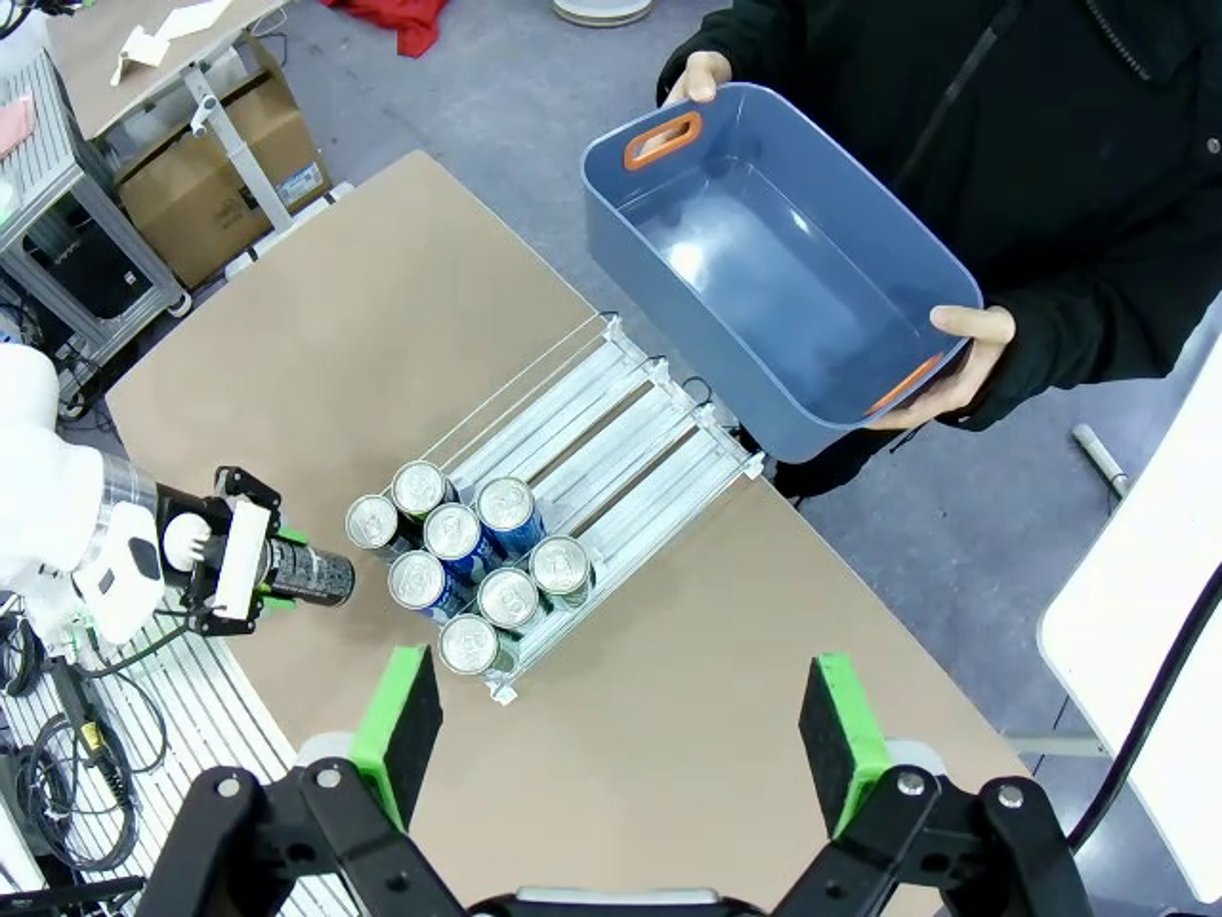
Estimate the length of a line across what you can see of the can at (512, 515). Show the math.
Physical size ≈ 4.7 cm
Edge pixels: (487, 528), (535, 504)
Size in pixels = √((535 - 487)² + (528 - 504)²) = 54 px
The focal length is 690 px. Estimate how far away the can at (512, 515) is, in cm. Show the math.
Depth = focal length · physical size / size in pixels = 690 · 4.7 / 54 = 60.1 cm
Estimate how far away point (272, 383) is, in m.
0.800
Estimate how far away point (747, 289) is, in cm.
55.2
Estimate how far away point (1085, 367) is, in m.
0.503
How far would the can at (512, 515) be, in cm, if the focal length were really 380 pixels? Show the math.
Depth = focal length · physical size / size in pixels = 380 · 4.7 / 54 = 33.1 cm
